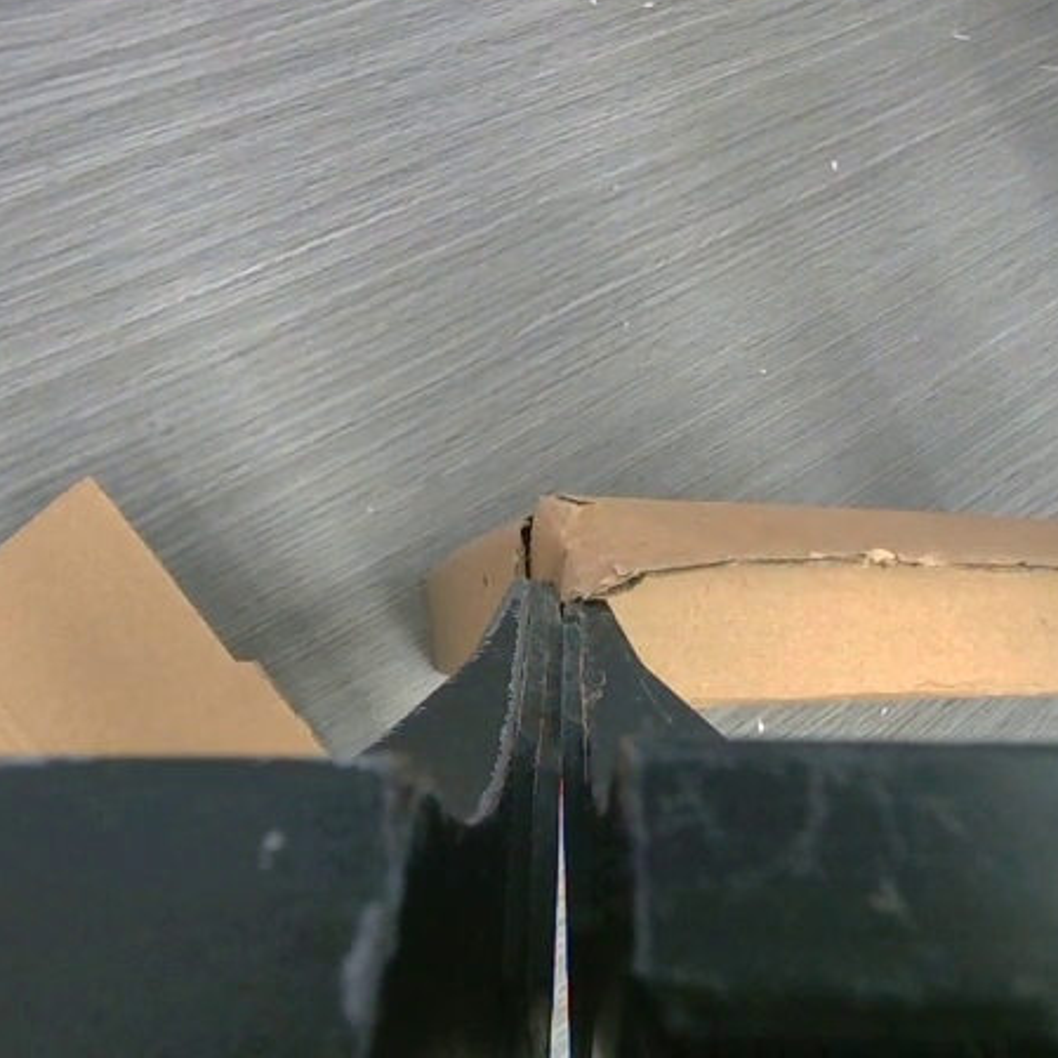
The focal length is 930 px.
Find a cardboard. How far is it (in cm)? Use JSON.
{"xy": [748, 604], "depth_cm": 15.9}
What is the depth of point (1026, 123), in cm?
38.8
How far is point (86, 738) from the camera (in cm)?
22.8
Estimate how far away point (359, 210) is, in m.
0.29
